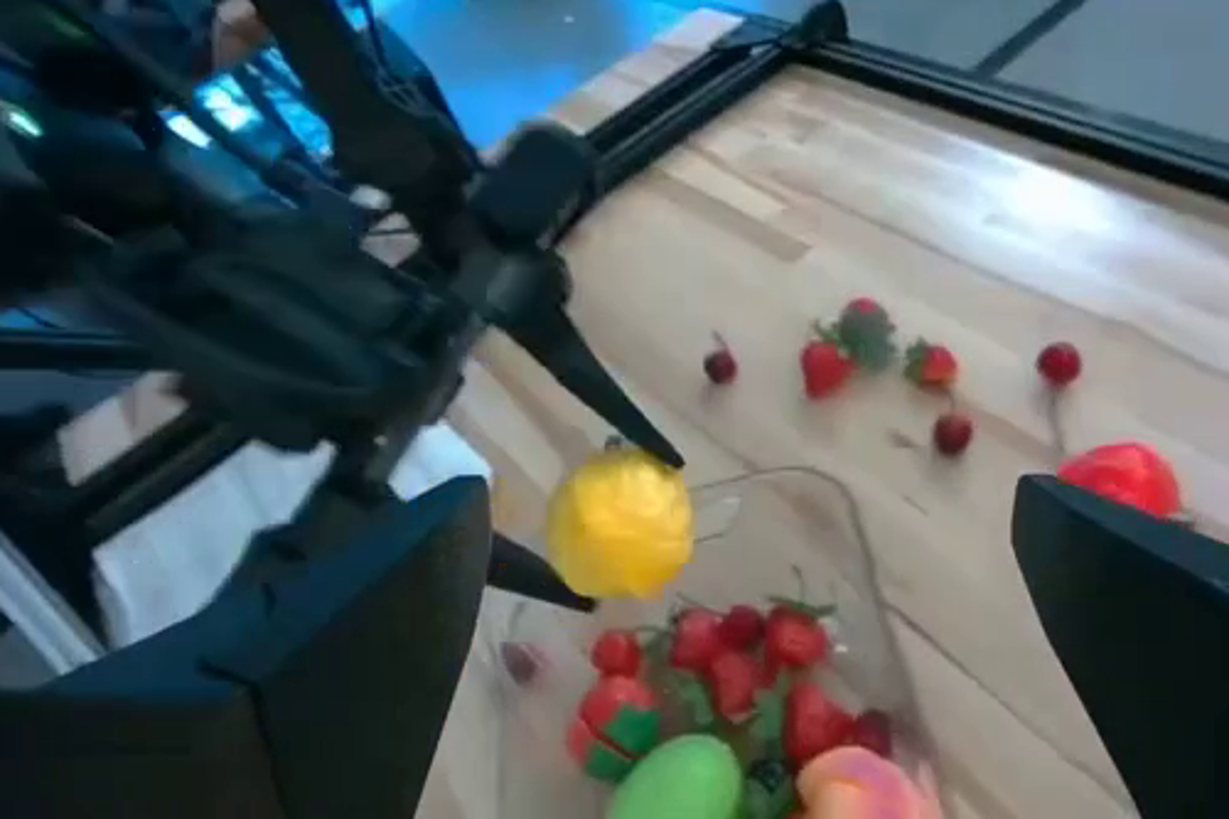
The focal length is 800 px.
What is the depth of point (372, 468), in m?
0.25
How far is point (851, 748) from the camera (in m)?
0.34
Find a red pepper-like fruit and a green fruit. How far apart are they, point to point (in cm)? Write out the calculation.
Red pepper-like fruit: pixel (1122, 470), depth ≈ 37.6 cm
Green fruit: pixel (684, 780), depth ≈ 33.6 cm
Gap in the image plane ≈ 24.1 cm
Depth gap = 37.6 - 33.6 = 4.0 cm
Total distance = √(gap in the image plane² + depth gap²) = √(24.1² + 4.0²) = 24.4 cm
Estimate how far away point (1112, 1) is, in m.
2.27
